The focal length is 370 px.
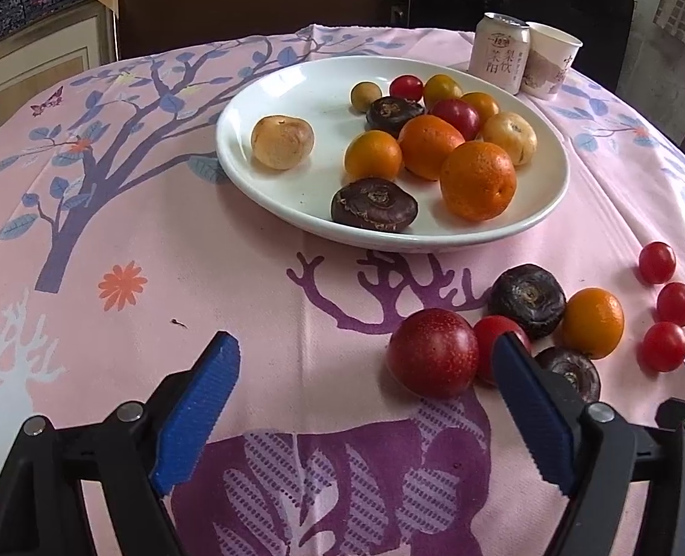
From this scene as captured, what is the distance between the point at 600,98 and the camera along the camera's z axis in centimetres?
36.2

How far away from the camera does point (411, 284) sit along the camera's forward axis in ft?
0.64

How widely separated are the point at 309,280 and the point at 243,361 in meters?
0.06

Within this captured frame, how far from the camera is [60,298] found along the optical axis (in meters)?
0.18

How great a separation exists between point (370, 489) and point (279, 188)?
0.18 m

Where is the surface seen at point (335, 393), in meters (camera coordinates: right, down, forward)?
(-0.004, 0.051, 0.158)

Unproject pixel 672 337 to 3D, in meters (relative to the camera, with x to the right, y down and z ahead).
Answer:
(0.180, 0.039, 0.142)

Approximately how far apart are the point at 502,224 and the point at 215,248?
6.67 inches

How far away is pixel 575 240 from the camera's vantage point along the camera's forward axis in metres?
0.22

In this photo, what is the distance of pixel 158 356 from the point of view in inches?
6.43

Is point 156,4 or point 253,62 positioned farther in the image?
point 156,4

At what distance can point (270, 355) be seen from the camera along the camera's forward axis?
0.550ft

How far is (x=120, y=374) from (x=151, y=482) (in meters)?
0.12

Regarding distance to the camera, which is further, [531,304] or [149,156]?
[149,156]

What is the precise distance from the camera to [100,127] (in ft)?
0.97

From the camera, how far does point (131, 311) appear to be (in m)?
0.18

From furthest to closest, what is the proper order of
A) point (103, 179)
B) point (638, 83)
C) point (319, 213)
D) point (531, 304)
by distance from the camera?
1. point (638, 83)
2. point (103, 179)
3. point (319, 213)
4. point (531, 304)

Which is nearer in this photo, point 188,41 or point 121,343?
point 121,343

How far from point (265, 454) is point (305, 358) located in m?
0.05

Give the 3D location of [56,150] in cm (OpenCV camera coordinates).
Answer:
(-29.2, -11.7, 27.5)

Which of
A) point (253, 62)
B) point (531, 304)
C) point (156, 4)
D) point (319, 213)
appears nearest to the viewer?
point (531, 304)

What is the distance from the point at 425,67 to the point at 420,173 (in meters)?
0.17

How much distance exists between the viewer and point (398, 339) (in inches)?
5.56
